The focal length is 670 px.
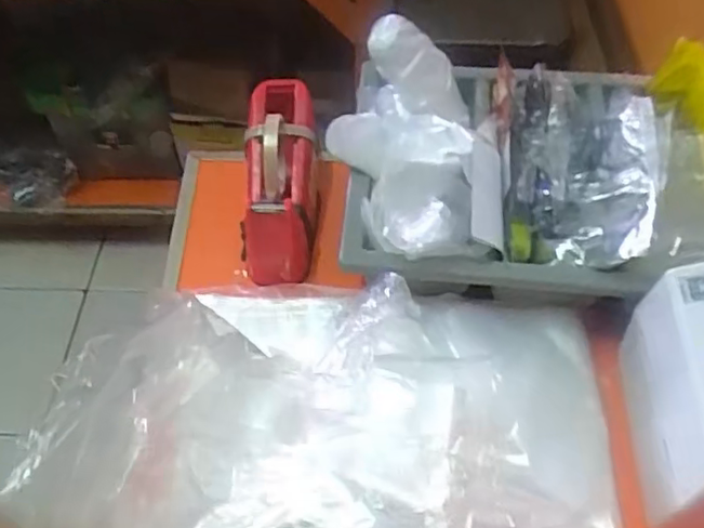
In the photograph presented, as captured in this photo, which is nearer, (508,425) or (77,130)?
(508,425)

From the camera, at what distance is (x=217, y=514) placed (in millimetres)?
515

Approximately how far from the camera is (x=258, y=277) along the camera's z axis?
66.6 centimetres

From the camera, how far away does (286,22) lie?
119.0 cm

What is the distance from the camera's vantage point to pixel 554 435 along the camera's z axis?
53.4cm

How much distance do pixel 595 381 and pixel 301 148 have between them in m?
0.353

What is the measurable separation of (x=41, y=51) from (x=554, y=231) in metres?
1.131

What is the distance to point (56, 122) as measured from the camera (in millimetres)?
1446

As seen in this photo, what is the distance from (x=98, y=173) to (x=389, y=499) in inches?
50.40

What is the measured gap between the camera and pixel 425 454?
49.5cm

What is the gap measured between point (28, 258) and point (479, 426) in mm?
1406

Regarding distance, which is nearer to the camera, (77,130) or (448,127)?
(448,127)

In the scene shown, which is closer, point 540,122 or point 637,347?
point 637,347

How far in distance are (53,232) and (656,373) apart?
142.6 cm

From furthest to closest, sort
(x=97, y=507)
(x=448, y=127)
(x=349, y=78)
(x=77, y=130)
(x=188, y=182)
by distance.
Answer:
1. (x=77, y=130)
2. (x=349, y=78)
3. (x=188, y=182)
4. (x=448, y=127)
5. (x=97, y=507)

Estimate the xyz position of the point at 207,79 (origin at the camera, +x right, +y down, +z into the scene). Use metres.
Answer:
(-0.291, -0.371, 1.334)

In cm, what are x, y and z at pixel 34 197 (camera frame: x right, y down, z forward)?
(-74.2, -15.5, 152.5)

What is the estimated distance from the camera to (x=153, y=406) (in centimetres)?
52.5

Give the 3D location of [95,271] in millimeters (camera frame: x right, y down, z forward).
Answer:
(-630, 17, 1614)

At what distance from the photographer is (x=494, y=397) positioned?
20.80 inches

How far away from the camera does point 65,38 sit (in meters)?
1.287

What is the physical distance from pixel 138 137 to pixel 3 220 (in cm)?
38.5

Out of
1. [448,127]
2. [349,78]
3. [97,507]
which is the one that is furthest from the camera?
[349,78]
